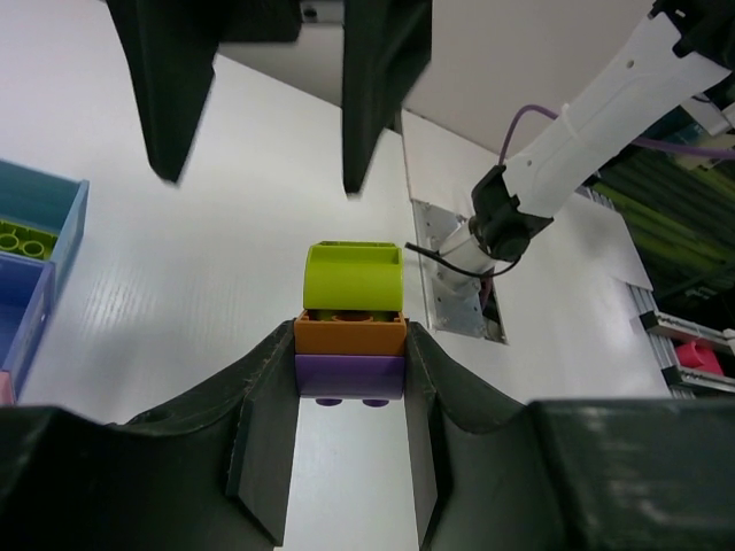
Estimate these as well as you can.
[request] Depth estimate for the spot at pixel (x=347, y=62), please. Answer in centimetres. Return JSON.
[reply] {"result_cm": 14.5}
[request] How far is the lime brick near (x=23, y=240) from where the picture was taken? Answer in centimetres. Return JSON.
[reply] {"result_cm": 34.8}
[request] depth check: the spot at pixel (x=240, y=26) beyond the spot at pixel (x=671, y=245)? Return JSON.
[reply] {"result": false}
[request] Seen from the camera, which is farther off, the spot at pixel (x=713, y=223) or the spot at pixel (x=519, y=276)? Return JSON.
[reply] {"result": "spot at pixel (x=713, y=223)"}
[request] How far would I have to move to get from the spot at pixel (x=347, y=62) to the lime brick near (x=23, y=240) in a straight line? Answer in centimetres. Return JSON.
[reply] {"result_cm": 33.6}
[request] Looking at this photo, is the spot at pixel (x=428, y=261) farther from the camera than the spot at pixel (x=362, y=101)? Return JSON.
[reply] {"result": true}
